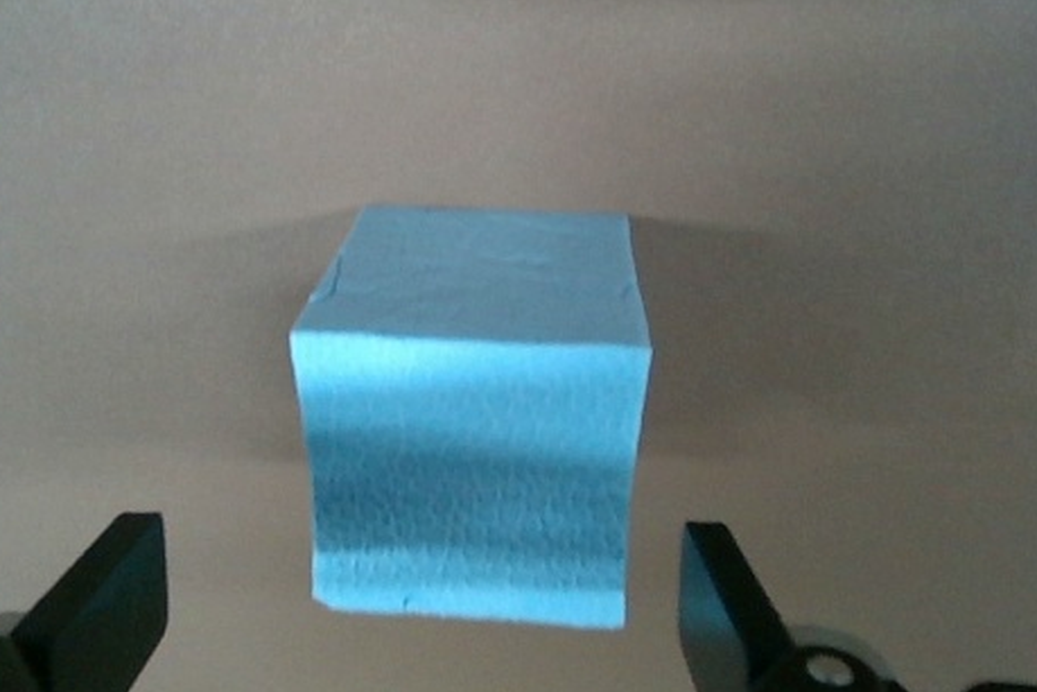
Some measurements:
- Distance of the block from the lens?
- 141 millimeters
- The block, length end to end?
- 79 millimeters
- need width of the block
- 54 millimeters
